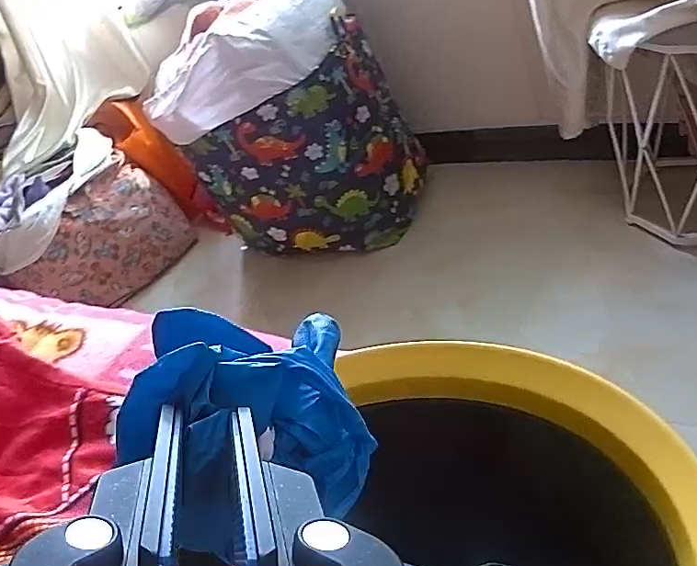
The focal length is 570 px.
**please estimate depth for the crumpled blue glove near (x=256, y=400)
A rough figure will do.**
12 centimetres

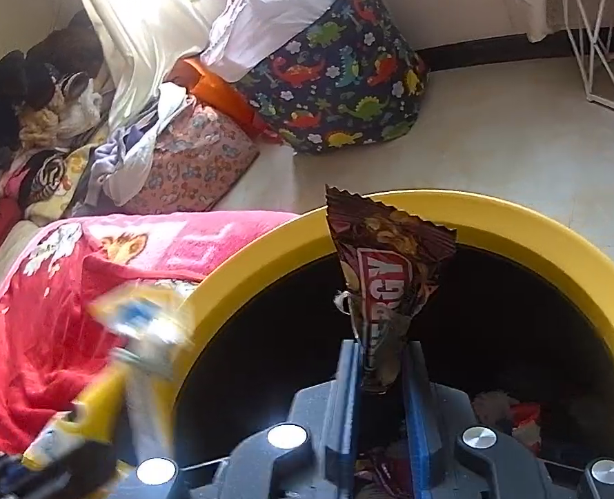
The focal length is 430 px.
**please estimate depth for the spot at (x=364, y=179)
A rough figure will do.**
118 centimetres

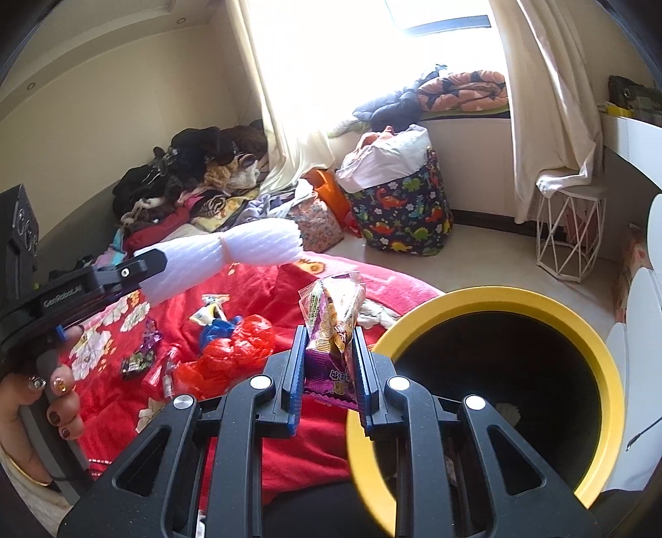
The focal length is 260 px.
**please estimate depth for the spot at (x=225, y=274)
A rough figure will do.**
51 centimetres

